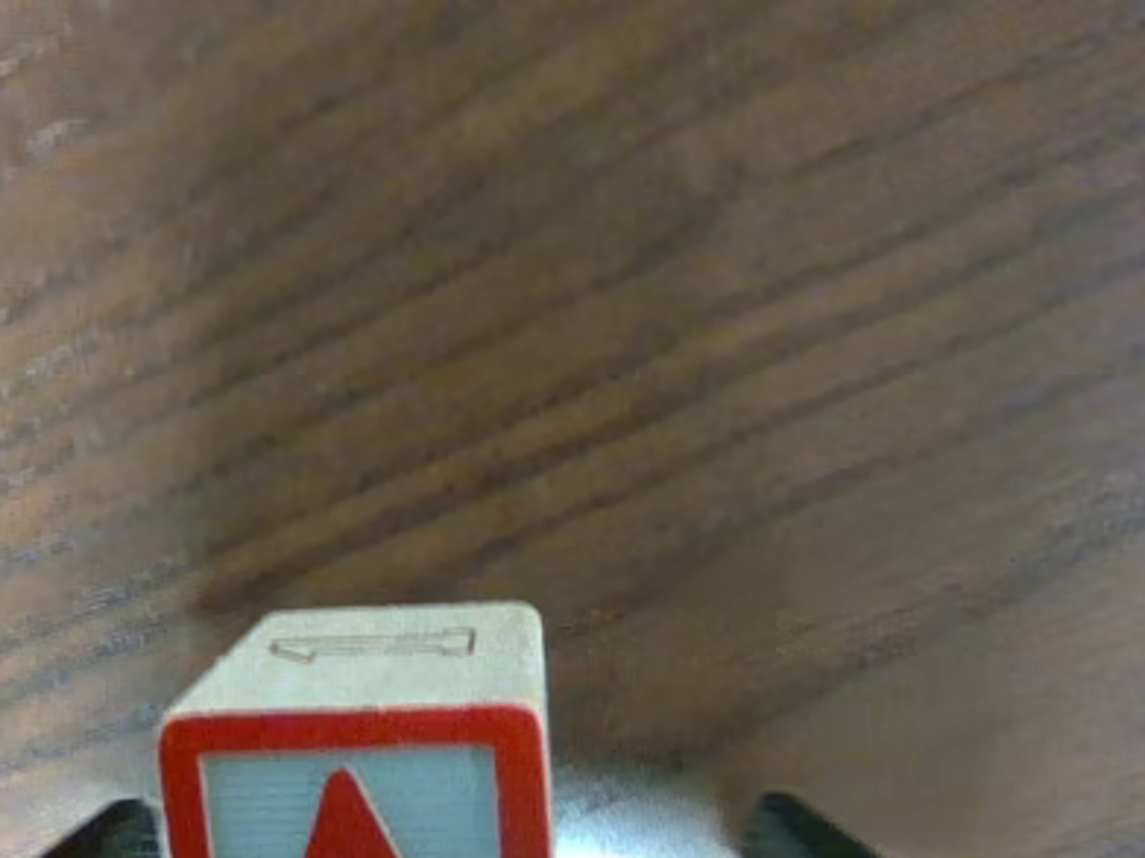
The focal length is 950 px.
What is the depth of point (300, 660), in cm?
8.3
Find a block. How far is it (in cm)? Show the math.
Position in the image: (352, 736)
Opposite edges: (171, 837), (548, 826)
Apparent size = √((548 − 171)² + (837 − 826)²) = 377 px
Real size ≈ 2.9 cm
Depth = focal length × real size ÷ apparent size = 950 × 2.9 ÷ 377 = 7.3 cm
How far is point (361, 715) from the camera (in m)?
0.071
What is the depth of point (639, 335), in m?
0.093
